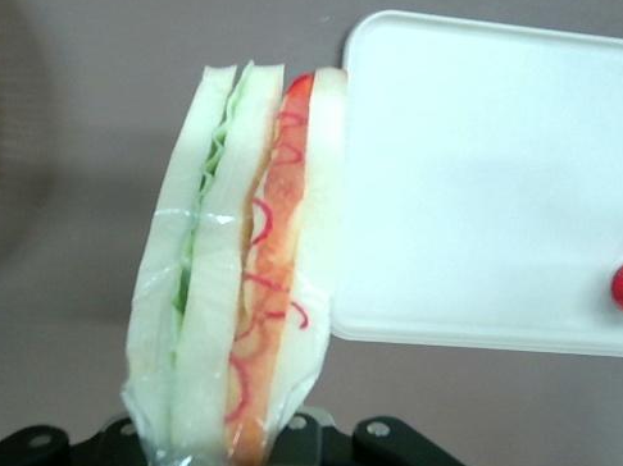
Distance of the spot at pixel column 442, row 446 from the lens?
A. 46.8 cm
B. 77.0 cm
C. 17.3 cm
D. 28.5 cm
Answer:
A. 46.8 cm
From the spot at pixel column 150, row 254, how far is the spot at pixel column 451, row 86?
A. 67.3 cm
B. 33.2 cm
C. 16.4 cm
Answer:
B. 33.2 cm
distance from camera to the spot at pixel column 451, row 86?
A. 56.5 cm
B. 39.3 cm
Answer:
B. 39.3 cm
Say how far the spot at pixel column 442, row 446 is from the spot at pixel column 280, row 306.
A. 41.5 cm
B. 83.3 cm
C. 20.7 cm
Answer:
A. 41.5 cm
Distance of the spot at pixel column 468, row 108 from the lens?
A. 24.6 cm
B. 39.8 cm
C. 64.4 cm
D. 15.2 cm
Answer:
B. 39.8 cm
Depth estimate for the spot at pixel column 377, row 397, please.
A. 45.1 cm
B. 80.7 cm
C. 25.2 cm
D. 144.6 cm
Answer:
A. 45.1 cm
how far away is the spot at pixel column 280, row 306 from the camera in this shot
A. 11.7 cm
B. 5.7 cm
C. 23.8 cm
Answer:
A. 11.7 cm
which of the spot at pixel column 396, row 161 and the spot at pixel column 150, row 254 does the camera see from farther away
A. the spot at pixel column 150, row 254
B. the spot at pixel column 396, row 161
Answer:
B. the spot at pixel column 396, row 161
